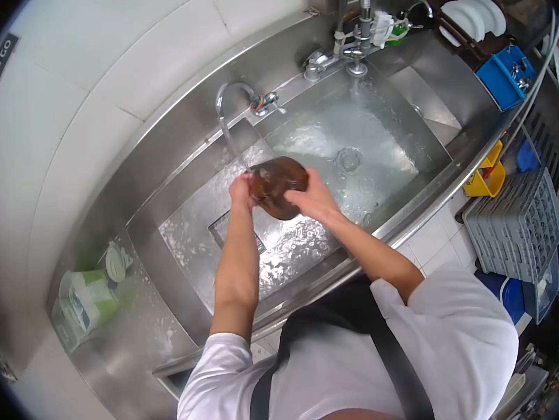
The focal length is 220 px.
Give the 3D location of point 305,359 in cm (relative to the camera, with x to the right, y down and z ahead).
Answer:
(3.1, 18.9, 22.5)

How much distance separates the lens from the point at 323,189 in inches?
17.18

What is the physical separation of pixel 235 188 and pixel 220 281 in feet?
0.860

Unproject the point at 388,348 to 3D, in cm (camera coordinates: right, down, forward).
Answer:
(11.2, 14.7, 17.2)

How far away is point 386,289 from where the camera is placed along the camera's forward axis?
12.08 inches

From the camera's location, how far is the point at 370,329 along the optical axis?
8.84 inches

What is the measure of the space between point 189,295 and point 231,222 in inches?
21.17

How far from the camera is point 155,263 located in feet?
2.701

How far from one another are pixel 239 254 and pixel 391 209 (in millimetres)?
498

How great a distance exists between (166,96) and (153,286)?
2.034 feet

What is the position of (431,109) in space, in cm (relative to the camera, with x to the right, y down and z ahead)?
(77.6, -51.9, 82.0)

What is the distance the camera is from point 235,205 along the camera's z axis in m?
0.518

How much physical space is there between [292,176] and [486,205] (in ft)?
4.543

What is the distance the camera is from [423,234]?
122.6cm

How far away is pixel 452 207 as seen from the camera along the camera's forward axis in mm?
1198

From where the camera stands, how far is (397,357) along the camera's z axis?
0.154 meters

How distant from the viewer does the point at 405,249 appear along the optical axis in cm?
126.6

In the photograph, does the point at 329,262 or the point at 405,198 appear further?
the point at 329,262

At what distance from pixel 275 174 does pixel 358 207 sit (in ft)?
1.038

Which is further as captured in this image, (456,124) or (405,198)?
(456,124)
